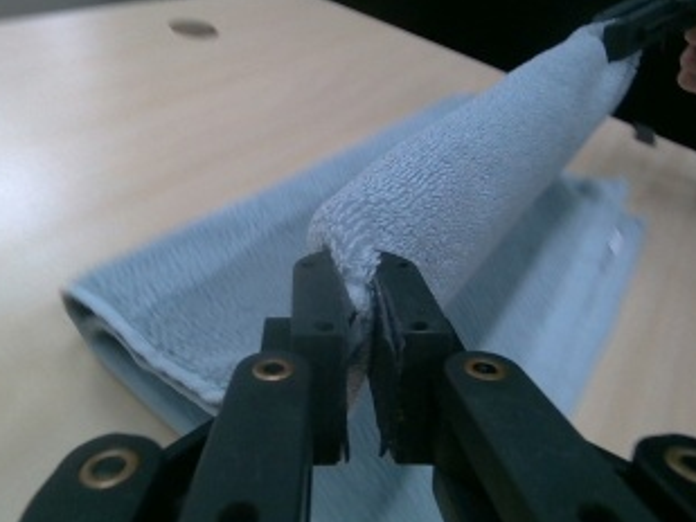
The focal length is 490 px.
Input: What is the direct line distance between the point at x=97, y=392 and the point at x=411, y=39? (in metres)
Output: 0.57 metres.
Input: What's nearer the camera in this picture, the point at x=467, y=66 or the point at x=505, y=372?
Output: The point at x=505, y=372.
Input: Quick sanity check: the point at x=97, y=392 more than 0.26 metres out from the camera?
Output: No.
